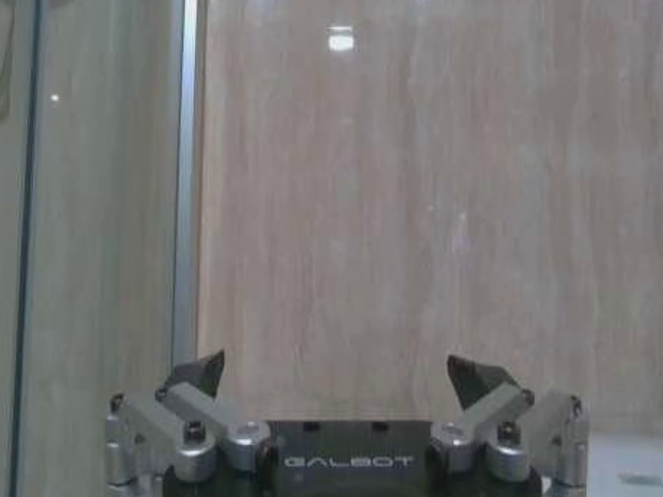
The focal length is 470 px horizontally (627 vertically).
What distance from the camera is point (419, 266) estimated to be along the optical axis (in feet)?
2.409

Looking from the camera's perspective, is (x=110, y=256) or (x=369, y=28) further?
(x=369, y=28)

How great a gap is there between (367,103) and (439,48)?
0.140 m

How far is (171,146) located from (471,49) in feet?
1.647

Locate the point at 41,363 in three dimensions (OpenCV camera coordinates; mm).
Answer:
(-270, 80, 425)

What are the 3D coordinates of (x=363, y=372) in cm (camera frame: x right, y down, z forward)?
(4.6, 14.2, 71.9)

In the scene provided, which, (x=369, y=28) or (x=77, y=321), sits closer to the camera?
(x=77, y=321)

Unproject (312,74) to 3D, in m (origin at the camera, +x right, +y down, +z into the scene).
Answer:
(-0.034, -0.219, 0.778)

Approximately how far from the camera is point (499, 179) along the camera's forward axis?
0.743m

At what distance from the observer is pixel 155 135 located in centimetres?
66.9

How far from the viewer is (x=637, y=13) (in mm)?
756

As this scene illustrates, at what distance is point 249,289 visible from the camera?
0.740 metres

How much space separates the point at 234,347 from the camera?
28.63 inches

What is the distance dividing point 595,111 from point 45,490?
83.1 centimetres

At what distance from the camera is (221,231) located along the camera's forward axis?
29.60 inches

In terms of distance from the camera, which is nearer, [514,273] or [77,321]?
[77,321]

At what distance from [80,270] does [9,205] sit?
0.118 meters

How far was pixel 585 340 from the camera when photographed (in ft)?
2.314

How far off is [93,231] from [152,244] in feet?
0.518

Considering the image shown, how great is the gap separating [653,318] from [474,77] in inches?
15.04

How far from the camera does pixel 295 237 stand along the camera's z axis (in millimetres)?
748
